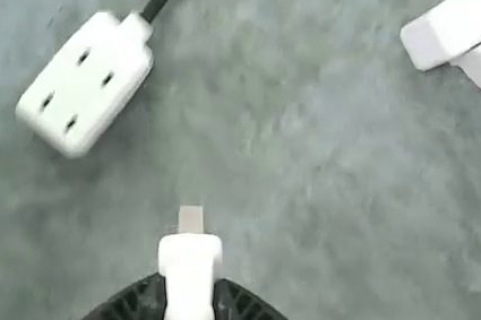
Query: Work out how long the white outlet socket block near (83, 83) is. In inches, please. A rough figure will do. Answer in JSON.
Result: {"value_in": 2}
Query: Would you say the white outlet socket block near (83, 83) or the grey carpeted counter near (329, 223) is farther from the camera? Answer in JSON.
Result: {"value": "grey carpeted counter"}
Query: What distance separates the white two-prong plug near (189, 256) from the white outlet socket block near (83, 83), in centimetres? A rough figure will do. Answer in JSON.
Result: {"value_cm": 10}
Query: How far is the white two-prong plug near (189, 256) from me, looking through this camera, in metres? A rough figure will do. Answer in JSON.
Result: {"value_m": 0.13}
